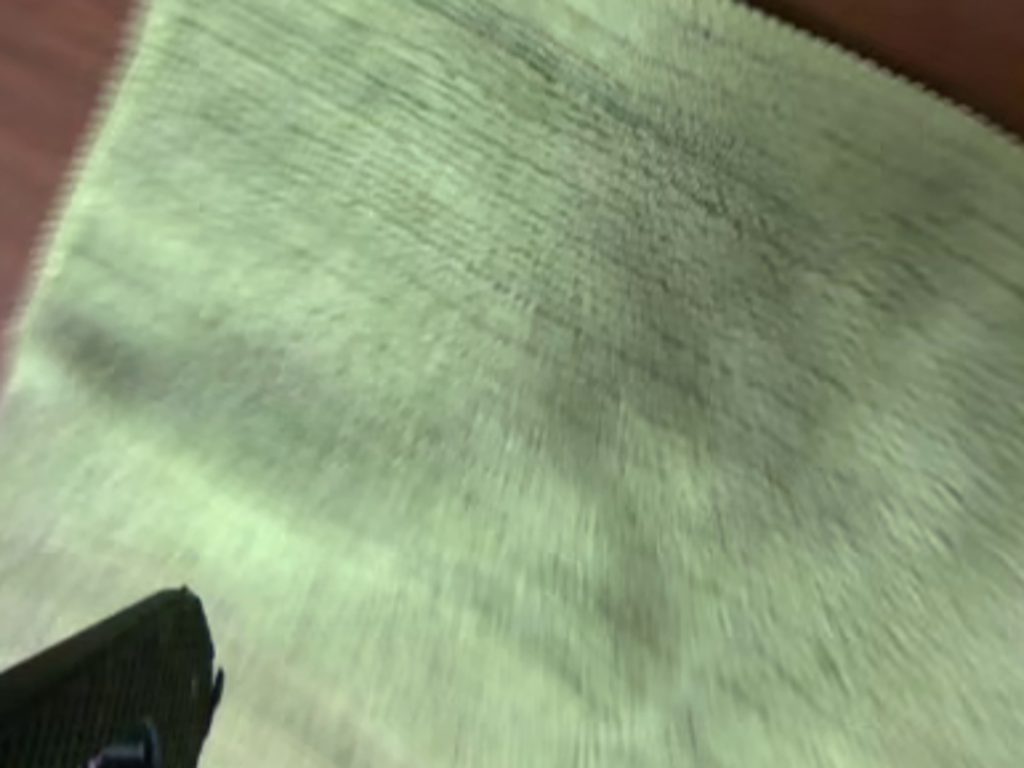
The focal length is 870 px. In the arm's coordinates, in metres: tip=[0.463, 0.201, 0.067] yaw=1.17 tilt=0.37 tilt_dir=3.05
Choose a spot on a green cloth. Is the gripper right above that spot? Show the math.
Green cloth: at (629, 386)
Where the gripper would land: (665, 497)
Offset right in the image ≈ -0.007 m
Offset up in the image ≈ 0.022 m
Image right, in the arm's axes = (cos(yaw), sin(yaw)) = (cos(1.17), sin(1.17)) = (0.390, 0.921)
Image up, in the arm's axes = (-sin(yaw), cos(yaw)) = (-0.921, 0.390)
Move = offset right × image right + offset up × image up = -0.007 × (0.390, 0.921) + 0.022 × (-0.921, 0.390) = (-0.023, 0.002) m
Goal = tip + move = (0.463, 0.201) + (-0.023, 0.002) = (0.440, 0.203) m
Length of the move = √((-0.023)² + 0.002²) = 0.023 m
Lined up (within 0.02 m)? 0.023 ≥ 0.02, so no
